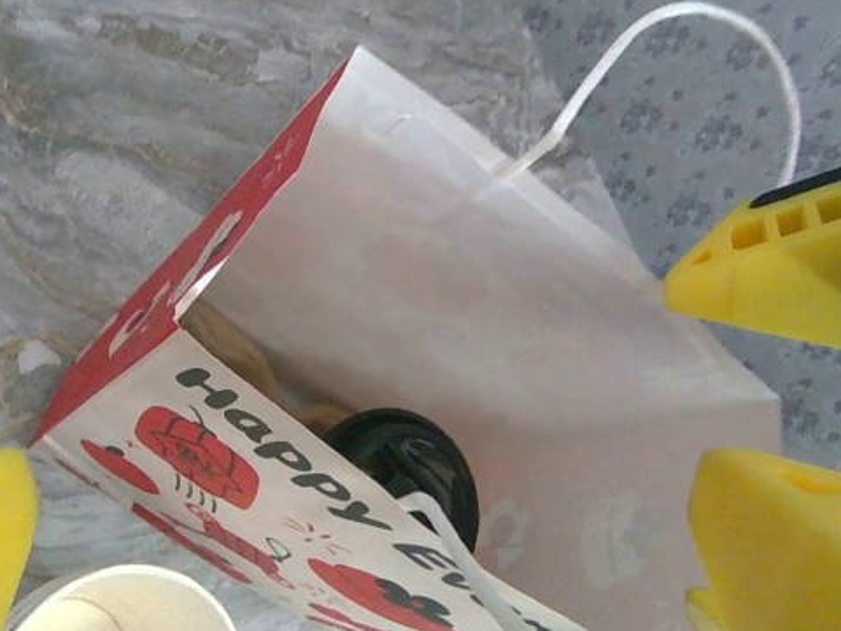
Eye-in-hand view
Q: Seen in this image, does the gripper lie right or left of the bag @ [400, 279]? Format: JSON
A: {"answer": "left"}
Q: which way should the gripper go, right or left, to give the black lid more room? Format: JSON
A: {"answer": "left"}
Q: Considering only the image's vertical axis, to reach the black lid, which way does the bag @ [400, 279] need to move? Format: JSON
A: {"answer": "down"}
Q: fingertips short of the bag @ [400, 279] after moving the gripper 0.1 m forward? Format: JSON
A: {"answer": true}
